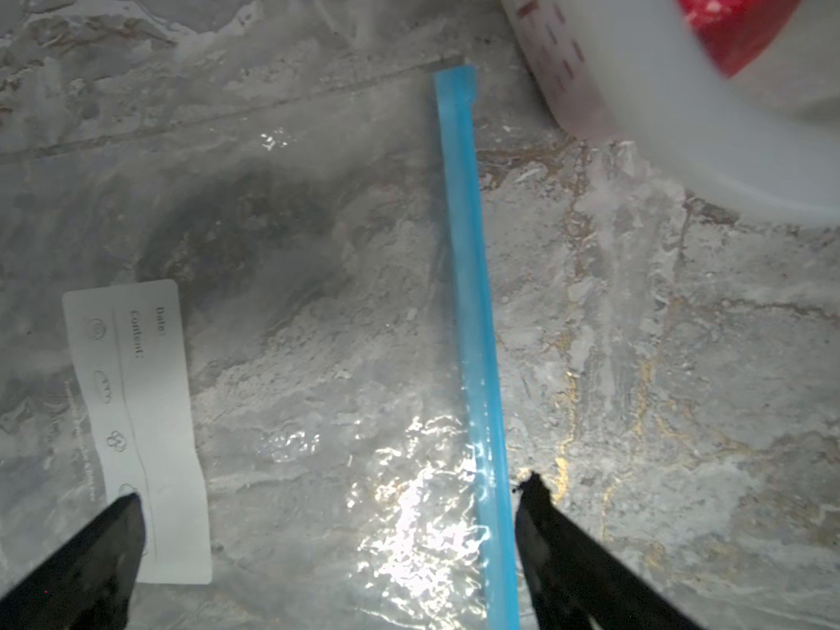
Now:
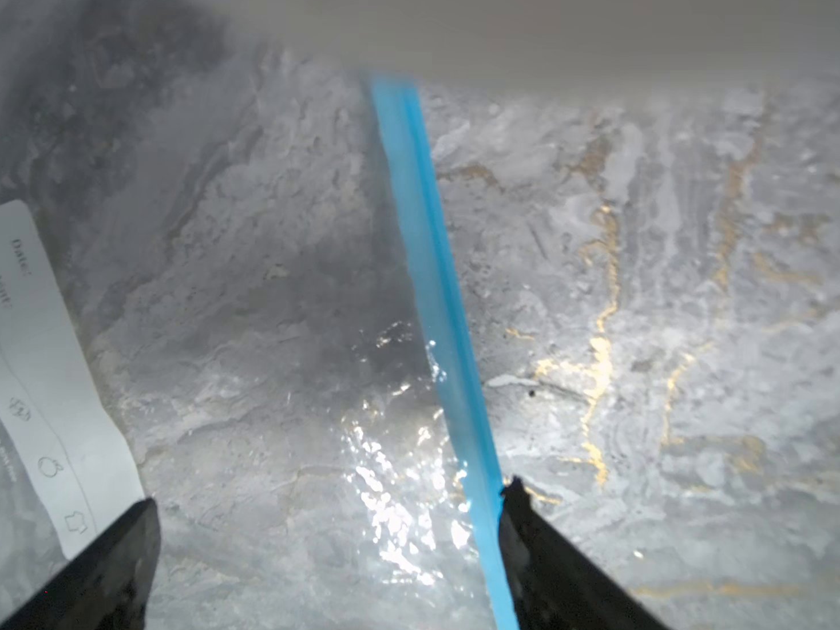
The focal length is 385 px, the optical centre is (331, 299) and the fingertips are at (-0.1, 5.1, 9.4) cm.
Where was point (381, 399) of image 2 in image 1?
[410, 480]
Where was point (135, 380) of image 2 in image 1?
[212, 437]
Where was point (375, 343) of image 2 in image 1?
[409, 437]
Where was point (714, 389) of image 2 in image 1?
[633, 504]
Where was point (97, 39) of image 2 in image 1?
[245, 197]
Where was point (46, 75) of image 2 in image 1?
[201, 210]
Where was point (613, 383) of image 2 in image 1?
[568, 490]
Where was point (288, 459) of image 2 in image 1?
[325, 518]
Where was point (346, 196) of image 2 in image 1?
[401, 333]
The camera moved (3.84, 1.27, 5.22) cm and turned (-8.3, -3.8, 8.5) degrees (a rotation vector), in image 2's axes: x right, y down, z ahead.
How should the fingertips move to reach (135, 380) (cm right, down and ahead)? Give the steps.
In image 1: (212, 437)
Lens distortion: small
With the camera's turn undone = (212, 437) rotated by (8.3, 3.8, -8.5) degrees = (260, 388)
Shift in x = 260 − 135 = 125 px
Pixels from centre = 260 − 331 = -71 px
Depth = (focal length × move right − pixels from centre × move ahead) ÷ shift = (385 × 3.84 − (-71) × 5.22) ÷ 125 = (1478.4 − (-370.62)) ÷ 125 = 1849.02 ÷ 125 = 14.8 cm
Right of the camera ≈ -7.5 cm
Down from the camera ≈ 2.9 cm
Offset = (right, down, depth) − fingertips = (-7.5, 2.9, 14.8) − (-0.1, 5.1, 9.4) = (-7.4, -2.2, 5.4) cm
Between the fingers? no
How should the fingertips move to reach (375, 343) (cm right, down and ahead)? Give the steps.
In image 1: (409, 437)
Lens distortion: small
With the camera's turn undone = (409, 437) rotated by (8.3, 3.8, -8.5) degrees = (448, 364)
Shift in x = 448 − 375 = 73 px
Pixels from centre = 448 − 331 = 117 px
Depth = (focal length × move right − pixels from centre × move ahead) ÷ shift = (385 × 3.84 − 117 × 5.22) ÷ 73 = (1478.4 − 610.74) ÷ 73 = 867.66 ÷ 73 = 11.9 cm
Right of the camera ≈ 1.4 cm
Down from the camera ≈ 1.2 cm
Offset = (right, down, depth) − fingertips = (1.4, 1.2, 11.9) − (-0.1, 5.1, 9.4) = (1.5, -3.9, 2.5) cm
Between the fingers? no
